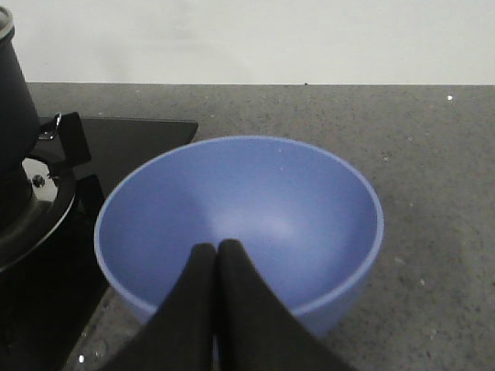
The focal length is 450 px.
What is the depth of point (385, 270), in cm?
28.5
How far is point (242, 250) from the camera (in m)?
0.107
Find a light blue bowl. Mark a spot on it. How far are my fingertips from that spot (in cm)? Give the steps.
Where the fingertips would meet: pixel (222, 275), depth ~ 11.7 cm
Light blue bowl: pixel (304, 212), depth ~ 28.8 cm
Forward = object depth - fingertip depth = 28.8 - 11.7 = 17.1 cm
Right of the fingertips ~ 5.4 cm
Down from the fingertips ~ 0.6 cm
Straight-line distance = sqrt(forward**2 + right**2 + down**2) = sqrt(17.1**2 + 5.4**2 + 0.6**2) = 17.9 cm
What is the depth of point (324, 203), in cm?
27.8
